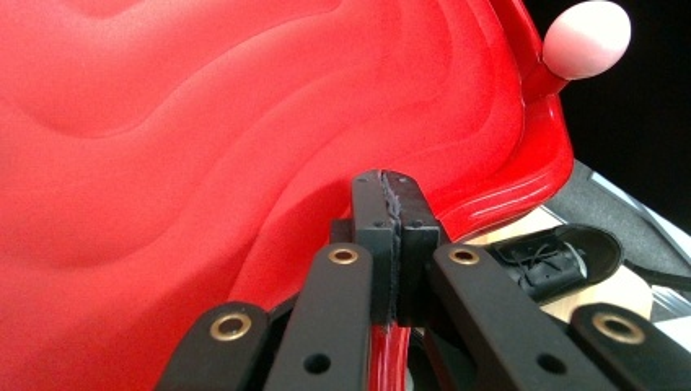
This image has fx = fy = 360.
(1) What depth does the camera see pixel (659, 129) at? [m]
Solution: About 1.09 m from the camera.
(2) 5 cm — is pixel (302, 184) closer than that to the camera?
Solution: no
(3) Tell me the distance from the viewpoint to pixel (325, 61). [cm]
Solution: I'd say 12 cm.
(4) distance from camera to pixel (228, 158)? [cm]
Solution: I'd say 10 cm.
